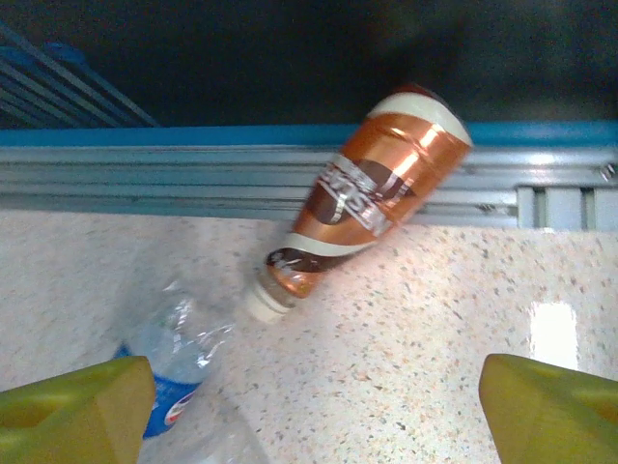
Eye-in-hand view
The brown Nescafe bottle at (410, 142) lies roughly 14 centimeters from the fingertips.
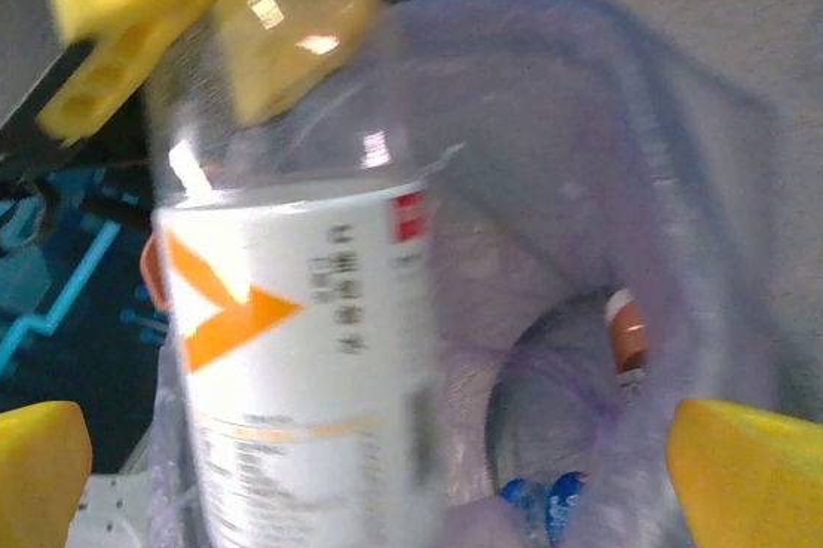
The brown Nescafe bottle at (627, 328) lies roughly 32 centimeters from the fingertips.
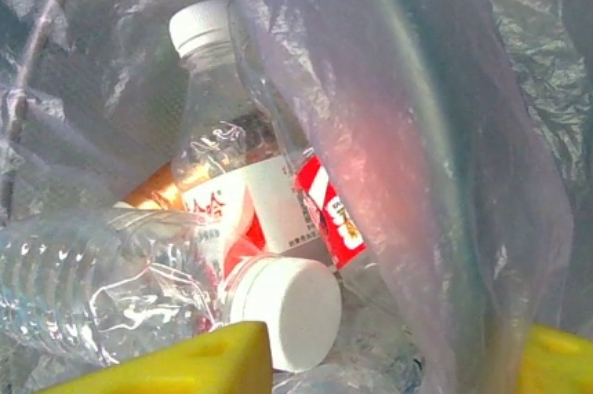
The bottle at (98, 287) lies roughly 14 centimeters from the fingertips.
